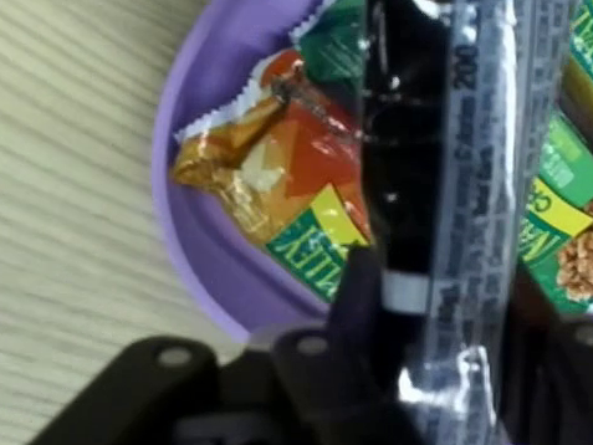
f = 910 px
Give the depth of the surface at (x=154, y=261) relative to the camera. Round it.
It's roughly 26 centimetres from the lens.
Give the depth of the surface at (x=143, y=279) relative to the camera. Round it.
It's roughly 26 centimetres from the lens.
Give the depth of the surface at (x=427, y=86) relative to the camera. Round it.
It's roughly 13 centimetres from the lens.
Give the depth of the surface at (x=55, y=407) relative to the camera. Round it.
It's roughly 27 centimetres from the lens.
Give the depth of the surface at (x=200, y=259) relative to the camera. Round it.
It's roughly 25 centimetres from the lens.
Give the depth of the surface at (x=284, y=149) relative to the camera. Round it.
It's roughly 23 centimetres from the lens.
